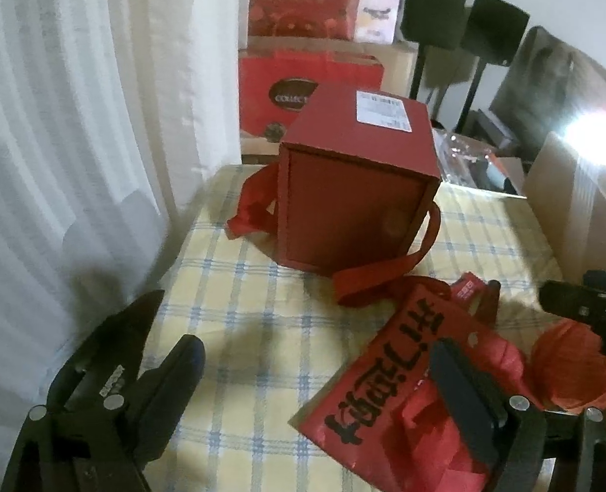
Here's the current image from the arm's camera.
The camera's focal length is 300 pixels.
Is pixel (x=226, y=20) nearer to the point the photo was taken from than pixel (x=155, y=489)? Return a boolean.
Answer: False
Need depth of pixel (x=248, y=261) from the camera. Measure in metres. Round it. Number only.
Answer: 0.25
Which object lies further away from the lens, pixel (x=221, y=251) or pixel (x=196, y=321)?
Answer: pixel (x=221, y=251)
